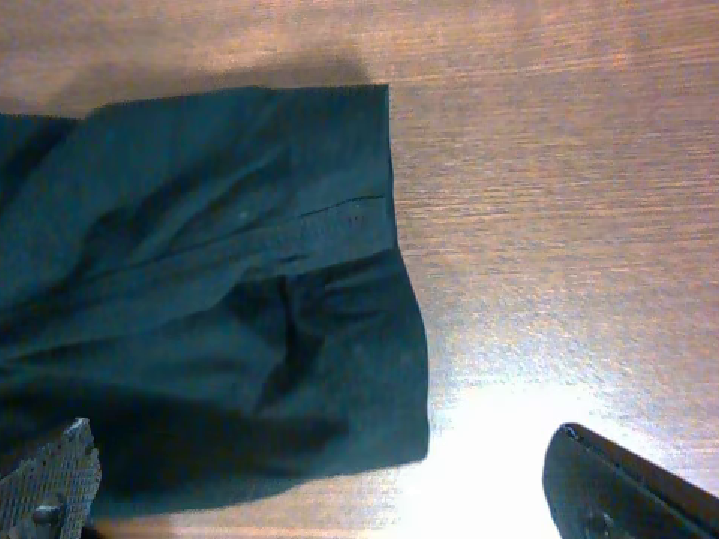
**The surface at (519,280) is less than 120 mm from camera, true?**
no

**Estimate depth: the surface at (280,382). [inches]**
approximately 10.0 in

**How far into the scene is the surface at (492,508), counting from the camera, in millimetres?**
approximately 277 mm

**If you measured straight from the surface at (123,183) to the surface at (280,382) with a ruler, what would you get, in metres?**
approximately 0.130 m

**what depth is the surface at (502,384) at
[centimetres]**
approximately 27.3 cm

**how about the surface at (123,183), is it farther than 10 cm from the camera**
yes

